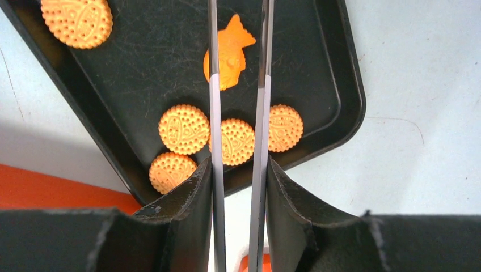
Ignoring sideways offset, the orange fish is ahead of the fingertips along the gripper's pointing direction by 11 cm.
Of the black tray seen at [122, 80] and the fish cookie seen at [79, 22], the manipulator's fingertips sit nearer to the black tray.
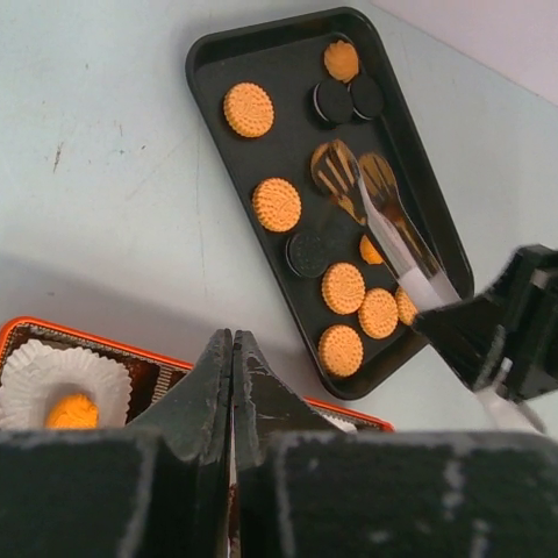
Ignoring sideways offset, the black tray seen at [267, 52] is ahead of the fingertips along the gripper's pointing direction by 38 cm.
